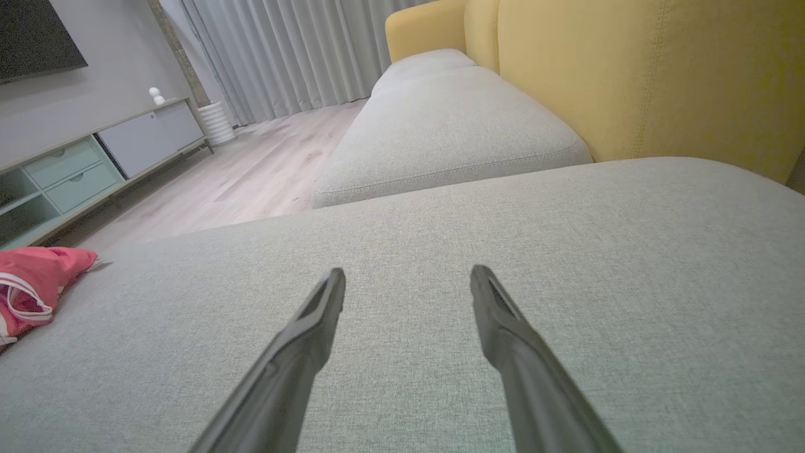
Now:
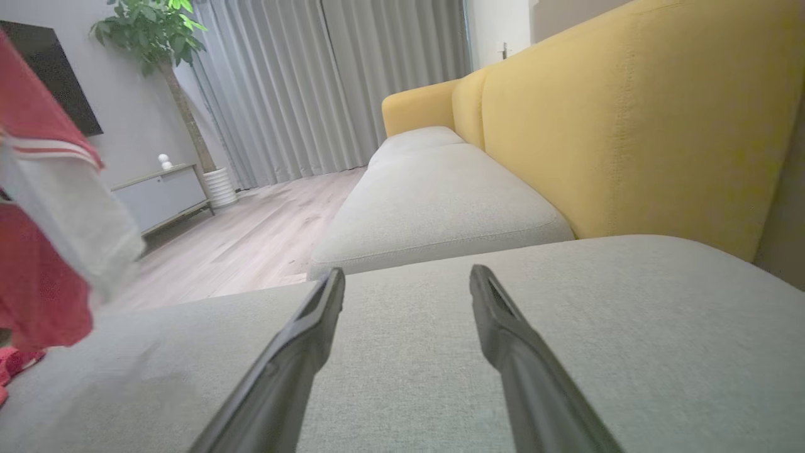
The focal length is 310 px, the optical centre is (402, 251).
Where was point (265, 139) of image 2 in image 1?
[259, 69]
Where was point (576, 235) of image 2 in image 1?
[595, 159]
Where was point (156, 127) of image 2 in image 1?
[143, 57]
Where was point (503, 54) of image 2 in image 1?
out of view
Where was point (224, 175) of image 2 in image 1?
[219, 110]
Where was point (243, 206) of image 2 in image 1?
[242, 143]
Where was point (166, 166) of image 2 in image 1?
[158, 100]
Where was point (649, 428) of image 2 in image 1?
[673, 340]
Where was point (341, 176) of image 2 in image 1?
[343, 109]
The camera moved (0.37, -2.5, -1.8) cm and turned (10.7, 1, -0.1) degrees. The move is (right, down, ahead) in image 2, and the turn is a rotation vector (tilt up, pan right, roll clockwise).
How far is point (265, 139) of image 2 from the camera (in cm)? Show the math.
Same point in image 1: (259, 69)
Lens distortion: small
With the camera's turn undone = (259, 69) rotated by (-10.7, -1, 0.1) degrees = (265, 139)
Disparity in x = 265 − 265 = 0 px, too small to triangulate
Depth by eye ≈ 360.8 cm
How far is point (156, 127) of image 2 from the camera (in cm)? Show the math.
Same point in image 1: (143, 57)
Lens distortion: too large to triangulate
Depth by eye ≈ 271.7 cm
